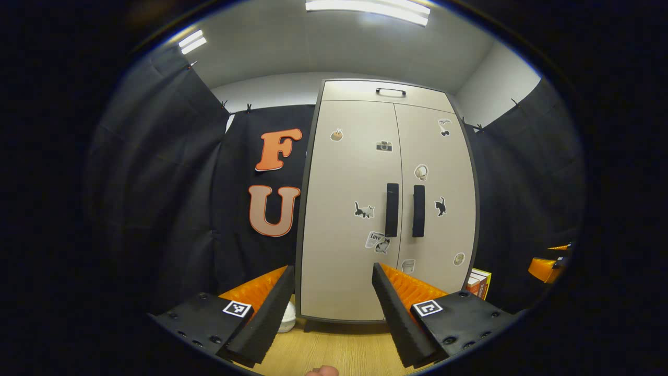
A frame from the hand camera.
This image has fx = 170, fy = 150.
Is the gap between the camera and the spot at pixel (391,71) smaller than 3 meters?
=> yes
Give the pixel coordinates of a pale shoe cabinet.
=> (385,198)
